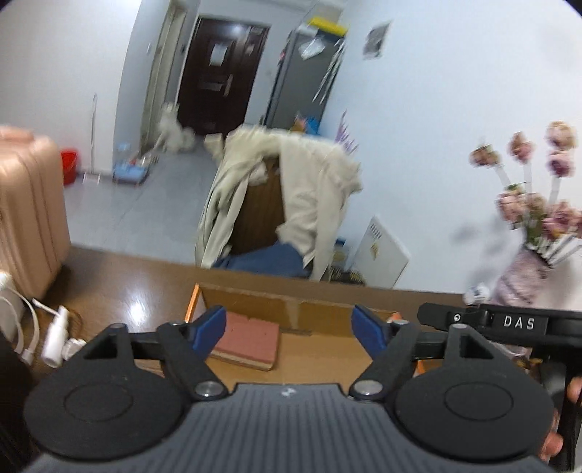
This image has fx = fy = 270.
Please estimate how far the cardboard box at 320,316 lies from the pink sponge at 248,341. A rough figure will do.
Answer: Roughly 12 cm in a straight line.
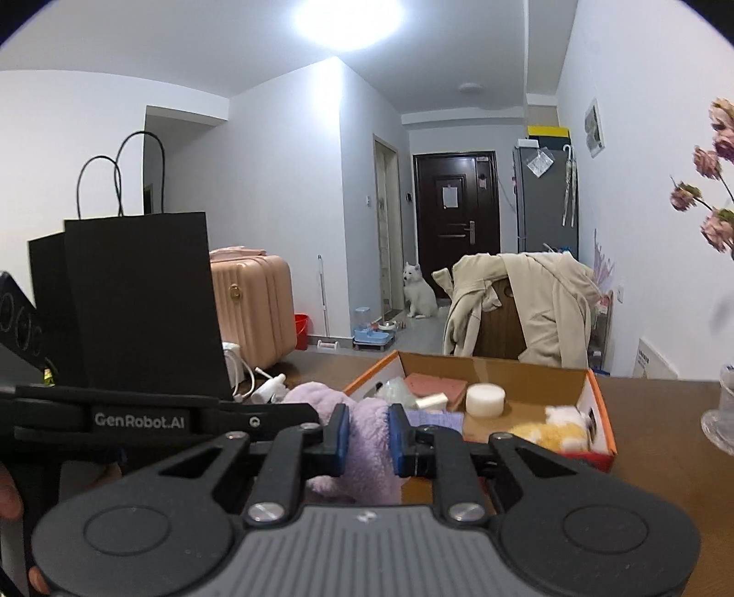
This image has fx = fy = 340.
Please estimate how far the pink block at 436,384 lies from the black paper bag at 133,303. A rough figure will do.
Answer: Roughly 44 cm in a straight line.
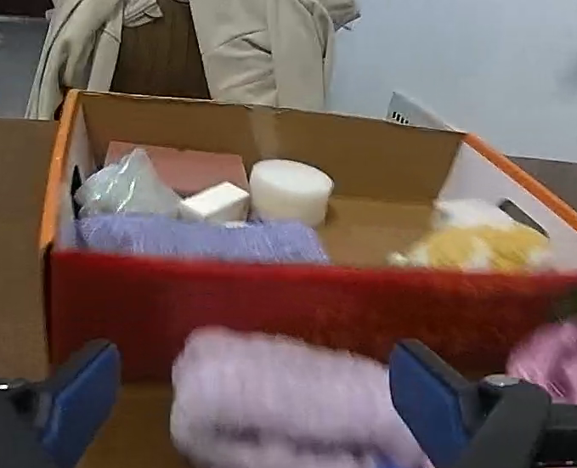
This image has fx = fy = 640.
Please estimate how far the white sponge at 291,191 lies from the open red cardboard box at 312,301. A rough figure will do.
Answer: Roughly 17 cm in a straight line.
